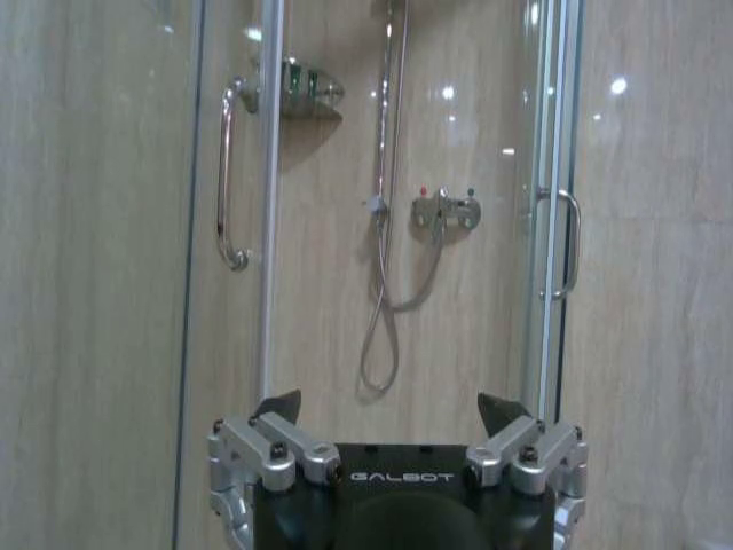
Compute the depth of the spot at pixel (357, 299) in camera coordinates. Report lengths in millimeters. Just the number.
1166
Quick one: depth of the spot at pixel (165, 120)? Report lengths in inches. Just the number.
28.2
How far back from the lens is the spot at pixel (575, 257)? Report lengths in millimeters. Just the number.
695
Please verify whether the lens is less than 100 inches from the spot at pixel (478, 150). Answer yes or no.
yes
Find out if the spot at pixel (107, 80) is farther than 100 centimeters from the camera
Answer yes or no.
no
